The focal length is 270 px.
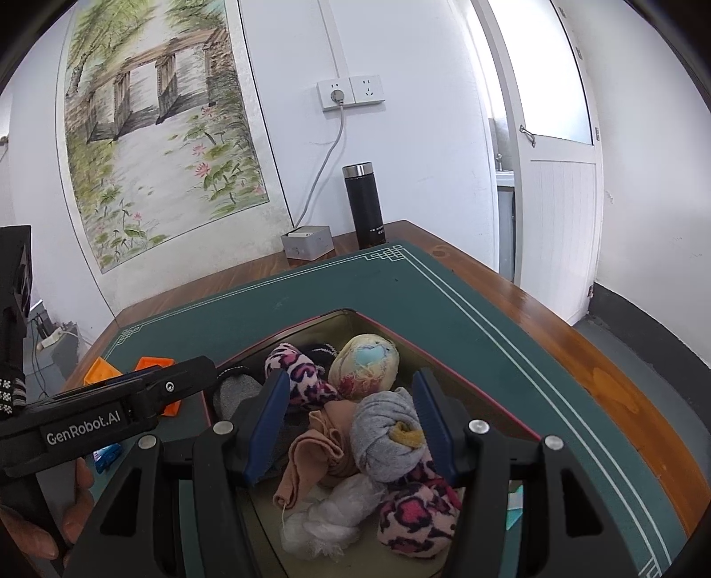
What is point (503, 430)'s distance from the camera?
0.473 ft

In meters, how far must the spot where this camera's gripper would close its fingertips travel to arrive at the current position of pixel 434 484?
0.09

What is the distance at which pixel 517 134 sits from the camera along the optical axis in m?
0.58

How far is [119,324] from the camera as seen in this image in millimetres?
588

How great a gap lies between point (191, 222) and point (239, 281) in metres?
0.26

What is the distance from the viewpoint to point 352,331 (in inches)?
11.53

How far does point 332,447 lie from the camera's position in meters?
0.14

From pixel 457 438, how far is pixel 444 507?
0.299 feet

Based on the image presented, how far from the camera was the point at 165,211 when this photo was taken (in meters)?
0.62

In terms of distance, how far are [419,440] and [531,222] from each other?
0.89 metres

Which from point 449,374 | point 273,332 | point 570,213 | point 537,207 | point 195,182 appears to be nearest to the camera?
point 449,374

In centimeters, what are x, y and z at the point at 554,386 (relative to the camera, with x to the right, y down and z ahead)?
(19.7, 8.0, 20.0)

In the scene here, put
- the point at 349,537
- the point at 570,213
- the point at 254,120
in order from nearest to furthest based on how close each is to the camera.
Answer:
the point at 349,537 → the point at 254,120 → the point at 570,213

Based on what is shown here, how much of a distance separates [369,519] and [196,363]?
142 mm

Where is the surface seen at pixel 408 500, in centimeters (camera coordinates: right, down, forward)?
(3.2, 10.8, 11.9)

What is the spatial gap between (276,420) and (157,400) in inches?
2.40

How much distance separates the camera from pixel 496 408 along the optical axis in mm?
148

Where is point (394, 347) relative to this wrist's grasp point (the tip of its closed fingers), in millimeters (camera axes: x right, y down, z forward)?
(38, 2, 104)

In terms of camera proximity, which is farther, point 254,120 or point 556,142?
point 556,142

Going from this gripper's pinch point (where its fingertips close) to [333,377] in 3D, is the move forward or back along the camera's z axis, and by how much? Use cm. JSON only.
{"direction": "forward", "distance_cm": 10.7}

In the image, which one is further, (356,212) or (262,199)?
(262,199)

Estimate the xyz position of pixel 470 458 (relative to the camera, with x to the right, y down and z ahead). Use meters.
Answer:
(0.035, 0.045, 0.065)

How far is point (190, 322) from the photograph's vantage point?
1.567 feet

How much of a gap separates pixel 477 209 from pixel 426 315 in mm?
638

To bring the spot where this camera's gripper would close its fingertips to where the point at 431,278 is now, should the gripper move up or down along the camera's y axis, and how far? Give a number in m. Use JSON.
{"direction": "up", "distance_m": 0.077}

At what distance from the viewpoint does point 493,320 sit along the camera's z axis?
306mm

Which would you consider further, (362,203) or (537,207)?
(537,207)
